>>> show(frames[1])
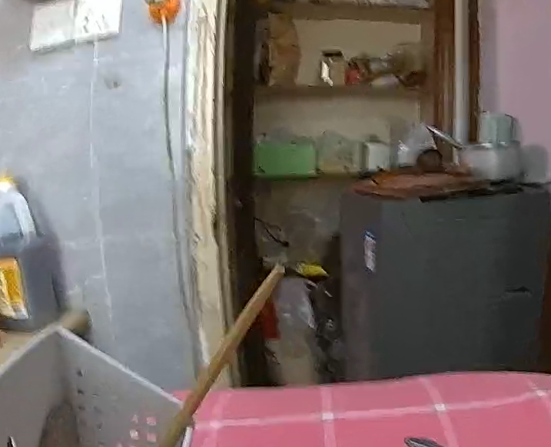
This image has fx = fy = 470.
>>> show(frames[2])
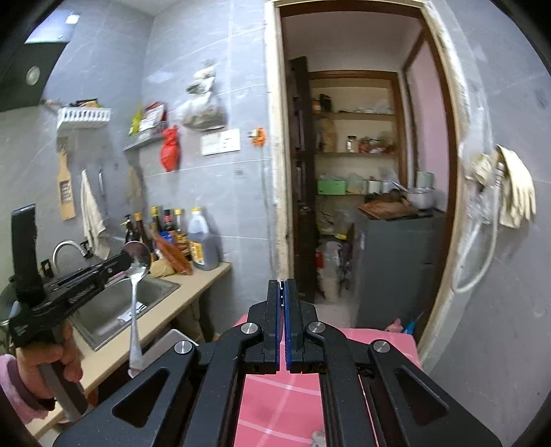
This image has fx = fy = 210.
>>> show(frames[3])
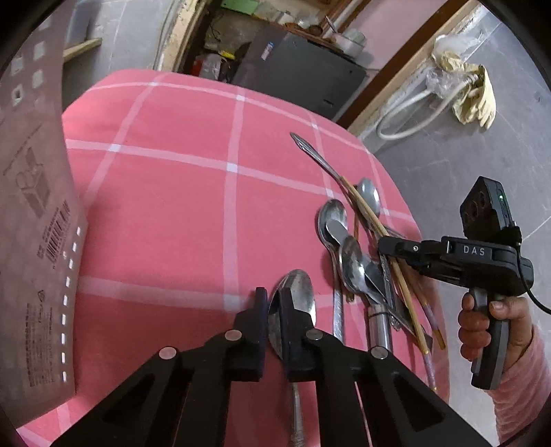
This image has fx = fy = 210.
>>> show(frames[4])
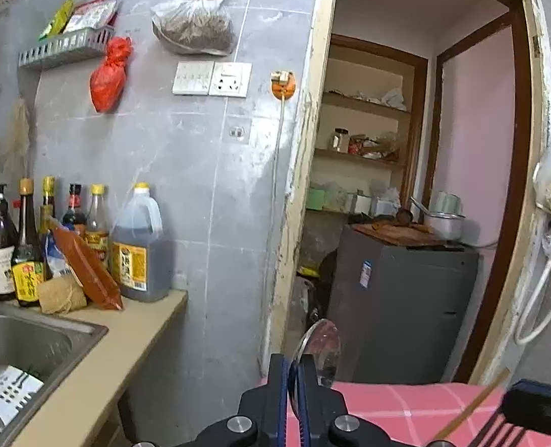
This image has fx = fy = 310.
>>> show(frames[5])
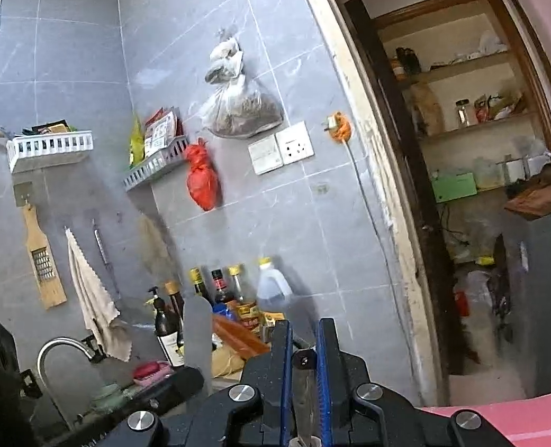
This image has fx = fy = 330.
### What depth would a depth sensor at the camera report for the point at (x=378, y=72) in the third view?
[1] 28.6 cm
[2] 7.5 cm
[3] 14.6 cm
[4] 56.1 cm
[4] 56.1 cm

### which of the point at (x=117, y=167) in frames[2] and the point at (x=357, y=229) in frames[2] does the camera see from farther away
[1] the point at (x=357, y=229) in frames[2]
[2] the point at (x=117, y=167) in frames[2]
[1] the point at (x=357, y=229) in frames[2]

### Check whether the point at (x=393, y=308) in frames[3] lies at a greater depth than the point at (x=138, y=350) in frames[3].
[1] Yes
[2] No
[1] Yes

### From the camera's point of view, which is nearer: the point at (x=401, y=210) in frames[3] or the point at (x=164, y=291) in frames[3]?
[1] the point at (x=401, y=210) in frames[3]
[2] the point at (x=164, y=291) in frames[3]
[2] the point at (x=164, y=291) in frames[3]

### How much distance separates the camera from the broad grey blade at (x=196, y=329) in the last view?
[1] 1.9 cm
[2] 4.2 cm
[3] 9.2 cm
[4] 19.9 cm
[4] 19.9 cm

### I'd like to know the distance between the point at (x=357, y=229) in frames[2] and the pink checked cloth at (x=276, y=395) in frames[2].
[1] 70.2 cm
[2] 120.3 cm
[2] 120.3 cm

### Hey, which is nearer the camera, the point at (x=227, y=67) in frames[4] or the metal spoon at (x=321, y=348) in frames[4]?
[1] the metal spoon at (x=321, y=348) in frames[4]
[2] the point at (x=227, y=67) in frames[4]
[1] the metal spoon at (x=321, y=348) in frames[4]

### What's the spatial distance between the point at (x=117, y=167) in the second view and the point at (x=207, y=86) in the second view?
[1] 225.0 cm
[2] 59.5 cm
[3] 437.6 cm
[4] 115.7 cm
[2] 59.5 cm

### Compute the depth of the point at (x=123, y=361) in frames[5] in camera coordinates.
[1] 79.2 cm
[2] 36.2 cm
[1] 79.2 cm

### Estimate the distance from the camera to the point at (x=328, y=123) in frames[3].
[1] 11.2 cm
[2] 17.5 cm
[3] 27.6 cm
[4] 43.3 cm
[3] 27.6 cm

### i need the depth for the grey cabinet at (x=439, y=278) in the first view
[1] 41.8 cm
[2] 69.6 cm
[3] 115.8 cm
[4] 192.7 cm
[3] 115.8 cm

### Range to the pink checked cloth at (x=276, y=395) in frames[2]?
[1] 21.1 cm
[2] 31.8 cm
[2] 31.8 cm

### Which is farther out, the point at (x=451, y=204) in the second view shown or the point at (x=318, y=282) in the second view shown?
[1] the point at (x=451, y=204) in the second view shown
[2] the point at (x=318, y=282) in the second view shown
[2] the point at (x=318, y=282) in the second view shown

